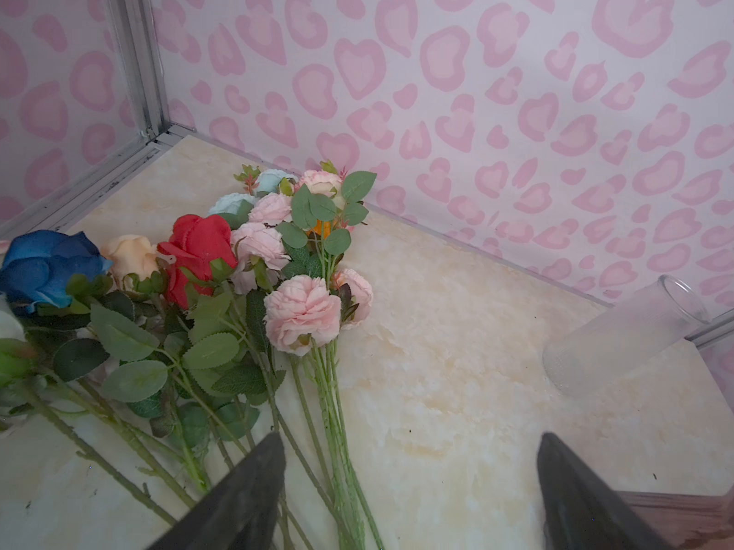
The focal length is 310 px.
Q1. Which way should the ribbed pink vase at pixel column 727, row 522 slide to get closer to the centre of the photo, left or right?
A1. left

Q2. Scanning the image left to right, which of the ribbed pink vase at pixel column 727, row 522 or the green stem at pixel column 87, row 451 would the arm reach last?
A2. the ribbed pink vase

Q3. If the green stem at pixel column 87, row 451 gets towed away from the middle of the image, which side goes last, right or left?
A3. right

Q4. Would a gripper entering from the right border of the photo reach the blue rose at pixel column 45, row 256 sooner than one entering from the left border?
A4. no

